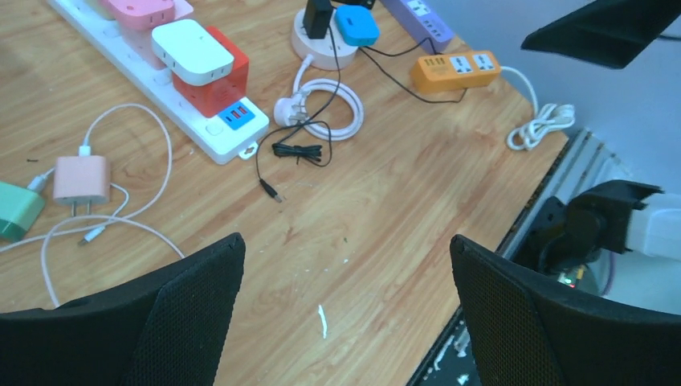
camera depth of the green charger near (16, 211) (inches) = 11.9
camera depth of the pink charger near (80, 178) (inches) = 12.8
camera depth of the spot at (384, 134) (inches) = 19.6
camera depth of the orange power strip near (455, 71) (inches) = 21.9
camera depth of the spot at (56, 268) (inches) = 12.4
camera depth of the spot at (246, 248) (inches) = 14.8
